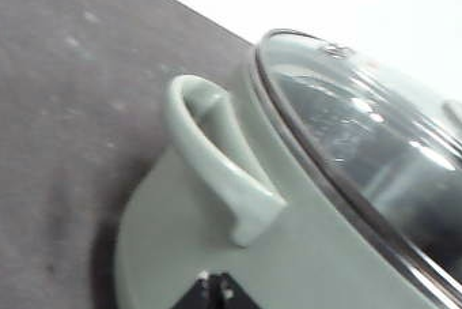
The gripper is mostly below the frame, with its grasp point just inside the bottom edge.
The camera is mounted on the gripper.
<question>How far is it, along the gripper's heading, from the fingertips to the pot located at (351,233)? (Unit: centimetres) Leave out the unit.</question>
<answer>6.8</answer>
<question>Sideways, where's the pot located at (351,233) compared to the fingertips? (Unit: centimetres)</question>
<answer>4.5 right</answer>
